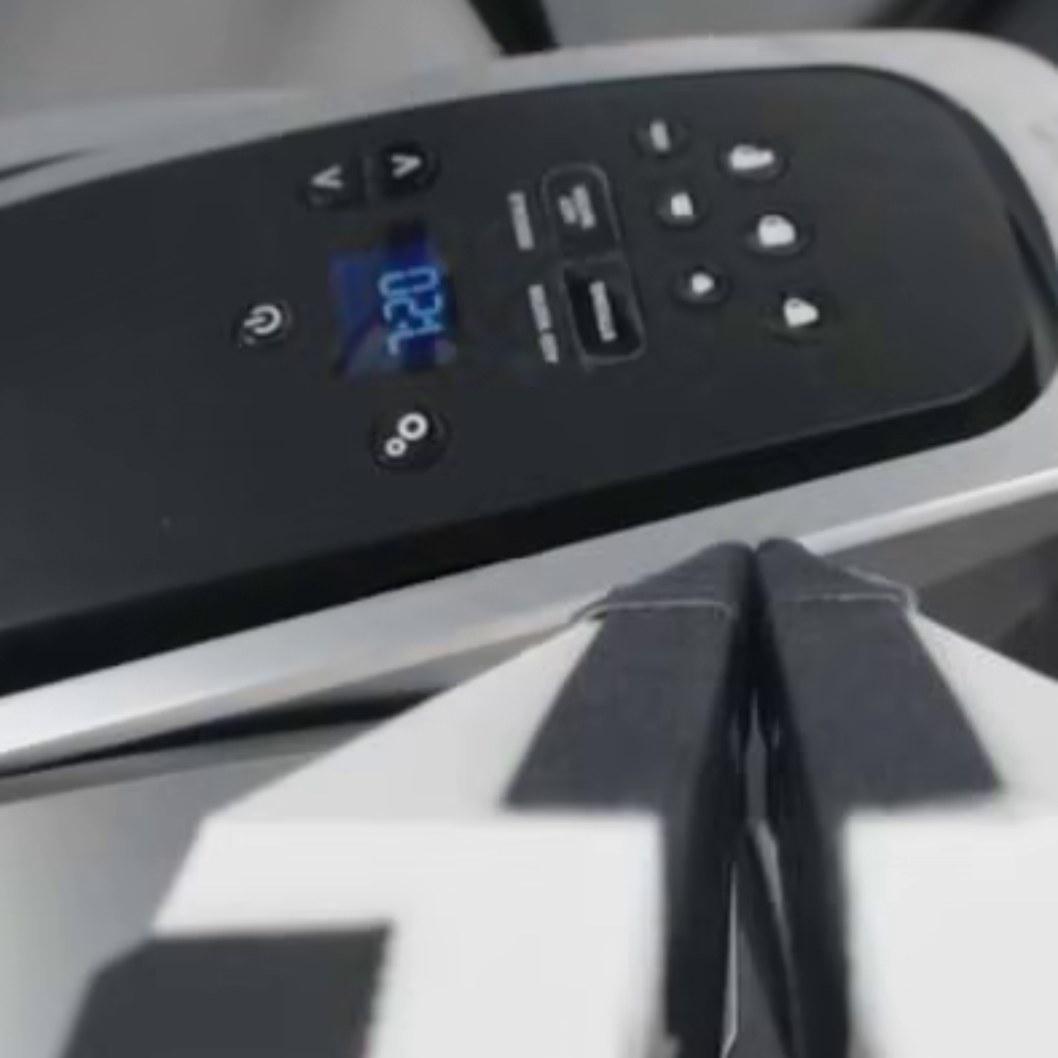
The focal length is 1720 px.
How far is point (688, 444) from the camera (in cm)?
24.3
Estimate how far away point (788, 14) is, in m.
0.62
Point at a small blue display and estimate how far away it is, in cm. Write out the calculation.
Pixel: (396, 288)
Opposite edges: (338, 306), (451, 300)
Size in the image = sqrt((451 - 338)**2 + (306 - 300)**2) = 113 px
Physical size ~ 1.7 cm
Depth = focal length * physical size / size in the image = 1720 * 1.7 / 113 = 25.9 cm
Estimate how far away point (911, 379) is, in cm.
25.0
